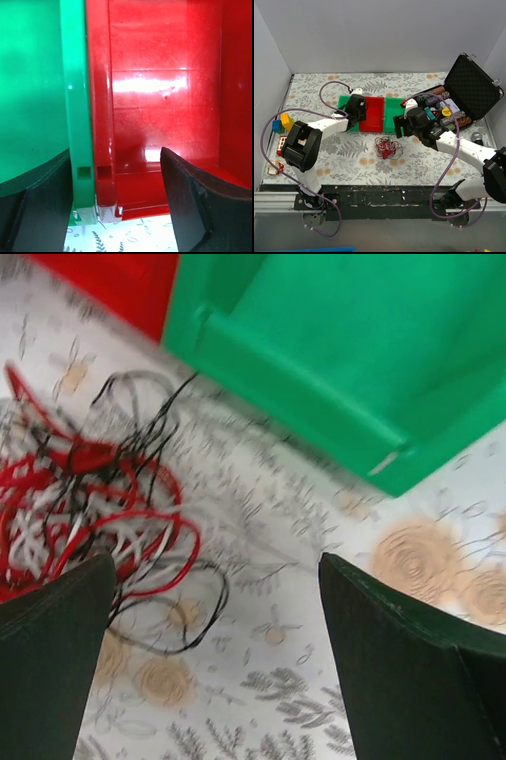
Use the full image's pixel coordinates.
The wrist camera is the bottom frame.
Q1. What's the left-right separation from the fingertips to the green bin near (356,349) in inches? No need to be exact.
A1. right: 3 inches

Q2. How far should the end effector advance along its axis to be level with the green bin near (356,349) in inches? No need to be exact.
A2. about 4 inches

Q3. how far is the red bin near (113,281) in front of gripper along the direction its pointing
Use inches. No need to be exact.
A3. about 4 inches

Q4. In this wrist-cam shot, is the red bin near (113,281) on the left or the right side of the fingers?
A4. left

